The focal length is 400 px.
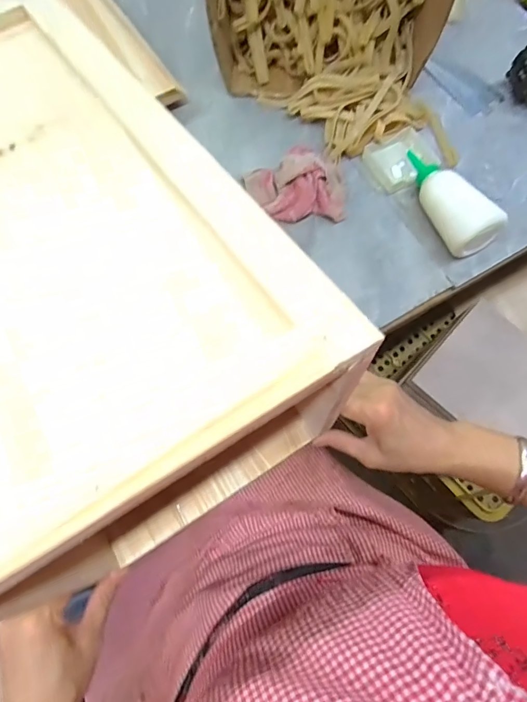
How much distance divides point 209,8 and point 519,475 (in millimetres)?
591

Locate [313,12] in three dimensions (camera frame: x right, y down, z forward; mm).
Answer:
(62, -421, 500)

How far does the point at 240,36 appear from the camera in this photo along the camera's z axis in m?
0.541

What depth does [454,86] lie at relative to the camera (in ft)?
1.890

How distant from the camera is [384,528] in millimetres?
410

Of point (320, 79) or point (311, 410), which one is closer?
point (311, 410)

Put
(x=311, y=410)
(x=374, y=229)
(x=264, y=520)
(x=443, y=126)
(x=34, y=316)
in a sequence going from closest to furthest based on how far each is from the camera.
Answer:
1. (x=34, y=316)
2. (x=311, y=410)
3. (x=264, y=520)
4. (x=374, y=229)
5. (x=443, y=126)

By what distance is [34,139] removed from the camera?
10.92 inches

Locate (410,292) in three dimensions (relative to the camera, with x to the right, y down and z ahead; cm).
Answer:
(17.4, -7.0, 47.7)

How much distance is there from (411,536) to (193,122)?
1.935 ft

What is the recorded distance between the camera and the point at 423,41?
0.506 m

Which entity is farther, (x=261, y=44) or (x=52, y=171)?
(x=261, y=44)

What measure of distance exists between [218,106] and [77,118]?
35.2 cm

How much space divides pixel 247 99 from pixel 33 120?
36.9 cm

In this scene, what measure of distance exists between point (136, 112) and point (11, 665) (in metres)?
0.407

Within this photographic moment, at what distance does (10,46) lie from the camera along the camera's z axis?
31.7 cm

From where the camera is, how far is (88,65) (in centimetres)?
29.2

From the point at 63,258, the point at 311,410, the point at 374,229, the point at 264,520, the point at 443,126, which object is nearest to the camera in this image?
the point at 63,258

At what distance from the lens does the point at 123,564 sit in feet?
1.232

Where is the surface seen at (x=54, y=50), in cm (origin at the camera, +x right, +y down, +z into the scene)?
(-15.8, -22.7, 30.5)

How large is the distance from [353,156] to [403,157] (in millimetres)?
67

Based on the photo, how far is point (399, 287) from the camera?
48.1 cm

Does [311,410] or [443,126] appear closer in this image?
[311,410]
